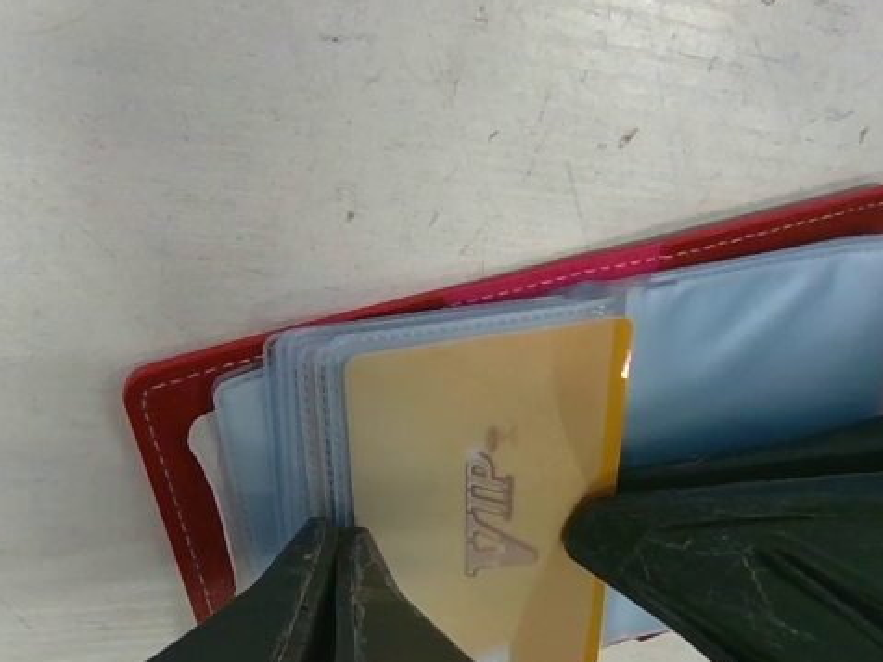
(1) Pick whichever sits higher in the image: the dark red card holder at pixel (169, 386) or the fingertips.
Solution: the dark red card holder at pixel (169, 386)
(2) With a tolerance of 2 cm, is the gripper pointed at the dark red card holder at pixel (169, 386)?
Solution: no
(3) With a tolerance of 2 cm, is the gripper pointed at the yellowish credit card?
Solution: no
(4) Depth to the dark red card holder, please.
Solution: 13.7 cm
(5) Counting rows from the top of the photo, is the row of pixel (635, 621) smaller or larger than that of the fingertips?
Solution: larger
